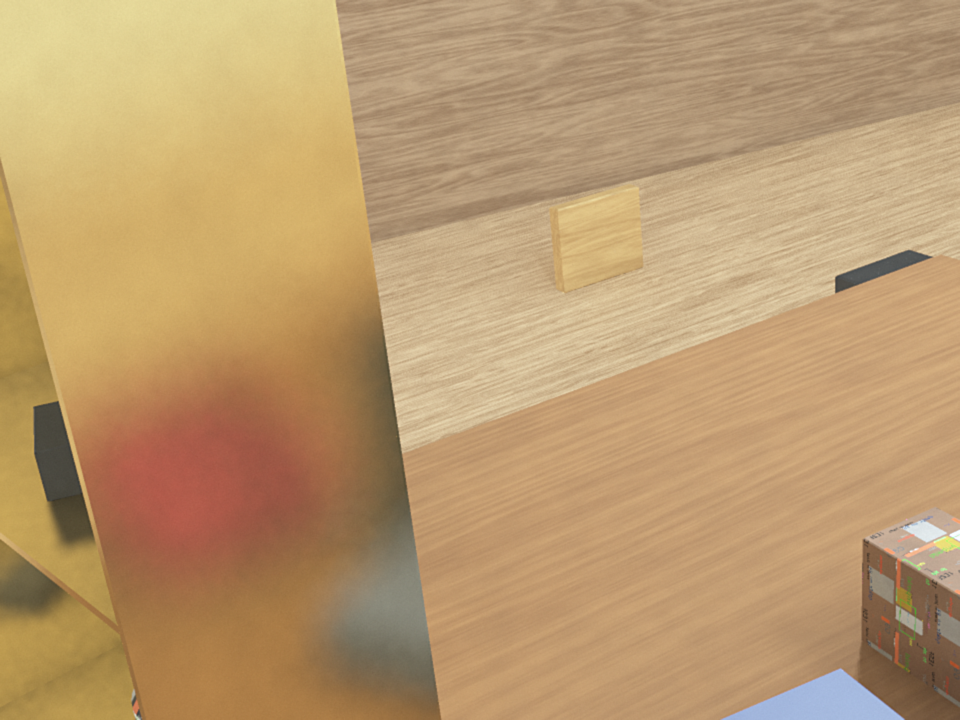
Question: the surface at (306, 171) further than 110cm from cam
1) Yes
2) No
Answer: 2

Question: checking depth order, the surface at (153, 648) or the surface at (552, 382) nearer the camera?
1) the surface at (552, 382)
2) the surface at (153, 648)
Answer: 2

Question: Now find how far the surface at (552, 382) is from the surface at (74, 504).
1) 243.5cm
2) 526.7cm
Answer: 1

